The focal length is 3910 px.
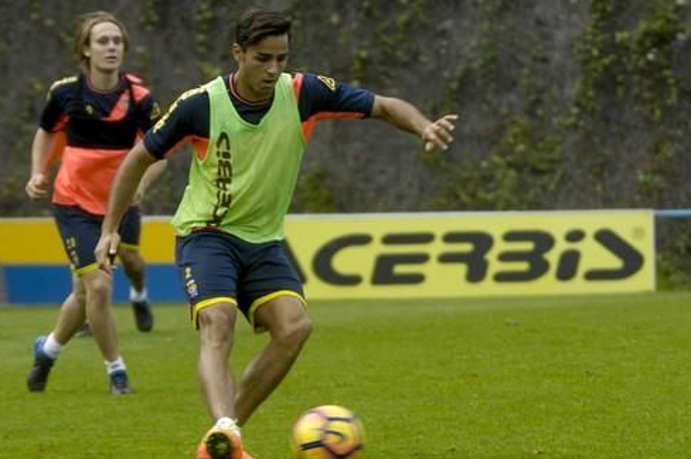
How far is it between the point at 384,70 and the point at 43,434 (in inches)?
1251

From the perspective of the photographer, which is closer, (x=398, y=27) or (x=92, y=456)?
(x=92, y=456)

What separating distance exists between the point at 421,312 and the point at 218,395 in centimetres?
2018

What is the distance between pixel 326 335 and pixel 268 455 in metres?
14.2

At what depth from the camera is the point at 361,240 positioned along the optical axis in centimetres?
4182

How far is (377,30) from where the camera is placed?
166ft

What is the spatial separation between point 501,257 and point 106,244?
25.0 m

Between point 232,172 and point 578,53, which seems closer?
point 232,172

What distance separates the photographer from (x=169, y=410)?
21.0m

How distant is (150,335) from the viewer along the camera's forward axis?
106ft

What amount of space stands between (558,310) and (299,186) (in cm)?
1734

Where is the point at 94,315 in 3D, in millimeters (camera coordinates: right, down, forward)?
(-1453, 495, 22615)

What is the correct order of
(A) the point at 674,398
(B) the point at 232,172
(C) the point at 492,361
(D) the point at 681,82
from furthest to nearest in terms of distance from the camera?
(D) the point at 681,82 > (C) the point at 492,361 > (A) the point at 674,398 > (B) the point at 232,172

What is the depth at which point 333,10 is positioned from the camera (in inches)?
2003

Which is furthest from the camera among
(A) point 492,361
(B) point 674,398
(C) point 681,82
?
(C) point 681,82

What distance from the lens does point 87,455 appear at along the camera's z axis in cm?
1723

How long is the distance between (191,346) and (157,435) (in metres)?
11.2

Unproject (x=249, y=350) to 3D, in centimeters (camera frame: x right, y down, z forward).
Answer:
(-71, 90, 2902)

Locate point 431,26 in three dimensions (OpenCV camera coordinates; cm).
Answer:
(111, -262, 5047)

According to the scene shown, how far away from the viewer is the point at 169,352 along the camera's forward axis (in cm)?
2884

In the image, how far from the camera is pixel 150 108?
24.3 meters

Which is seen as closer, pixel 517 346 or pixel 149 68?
pixel 517 346

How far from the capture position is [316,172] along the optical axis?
5090 centimetres
